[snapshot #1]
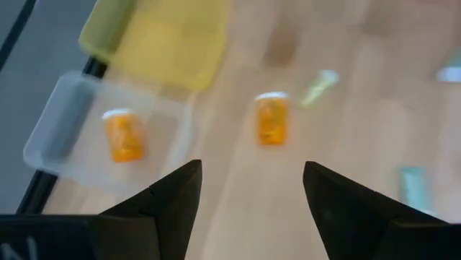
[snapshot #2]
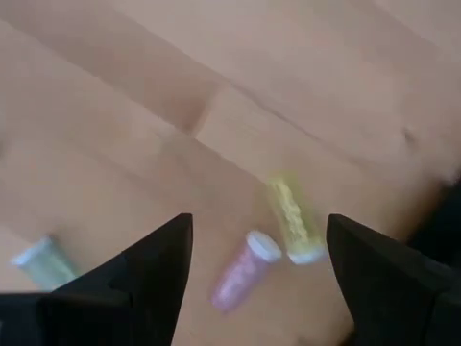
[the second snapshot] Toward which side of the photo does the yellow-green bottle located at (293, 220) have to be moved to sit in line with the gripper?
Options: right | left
left
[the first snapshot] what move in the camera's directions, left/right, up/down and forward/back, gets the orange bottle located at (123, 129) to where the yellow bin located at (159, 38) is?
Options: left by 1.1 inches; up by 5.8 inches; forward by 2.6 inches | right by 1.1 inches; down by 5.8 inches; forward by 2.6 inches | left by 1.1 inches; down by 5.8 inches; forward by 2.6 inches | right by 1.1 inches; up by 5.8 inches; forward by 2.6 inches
right by 1.1 inches; up by 5.8 inches; forward by 2.6 inches
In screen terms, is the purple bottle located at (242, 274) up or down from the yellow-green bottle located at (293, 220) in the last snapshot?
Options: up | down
down
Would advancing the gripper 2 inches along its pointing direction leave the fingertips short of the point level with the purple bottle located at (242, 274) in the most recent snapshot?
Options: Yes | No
Yes
